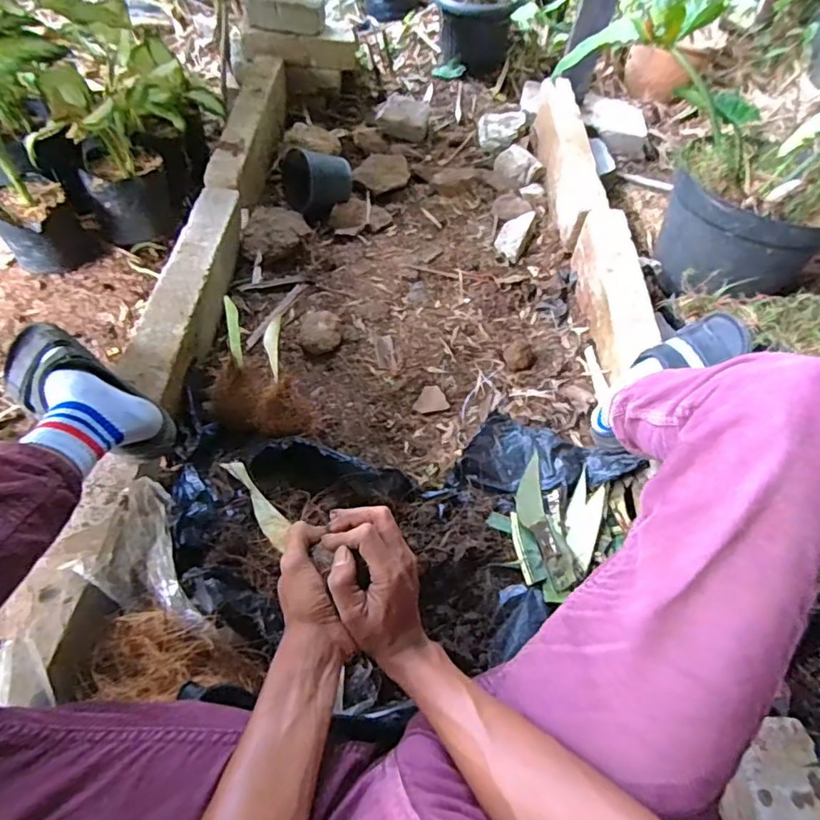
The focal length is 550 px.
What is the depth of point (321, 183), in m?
1.238
